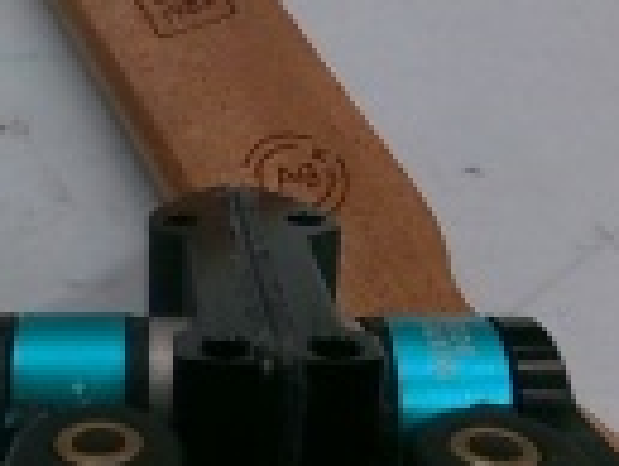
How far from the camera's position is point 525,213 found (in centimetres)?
13.1

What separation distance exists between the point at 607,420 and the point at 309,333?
2.10 inches

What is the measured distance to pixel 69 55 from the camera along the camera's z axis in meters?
0.127

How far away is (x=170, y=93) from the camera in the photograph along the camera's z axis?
11.1 centimetres

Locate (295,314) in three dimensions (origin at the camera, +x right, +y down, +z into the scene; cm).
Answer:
(-0.1, 0.6, 7.9)

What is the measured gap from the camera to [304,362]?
0.242 ft

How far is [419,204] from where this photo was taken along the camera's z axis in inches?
4.33

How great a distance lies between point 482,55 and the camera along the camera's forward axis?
0.472 feet

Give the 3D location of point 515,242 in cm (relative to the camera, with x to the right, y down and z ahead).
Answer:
(2.3, 0.1, 12.8)

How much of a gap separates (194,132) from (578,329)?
4.9 cm

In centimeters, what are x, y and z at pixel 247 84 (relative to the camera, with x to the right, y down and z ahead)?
(-0.7, -1.6, 11.4)

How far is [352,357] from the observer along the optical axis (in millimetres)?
76

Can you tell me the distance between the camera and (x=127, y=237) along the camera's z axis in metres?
0.114

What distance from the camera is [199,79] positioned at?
11.3 centimetres
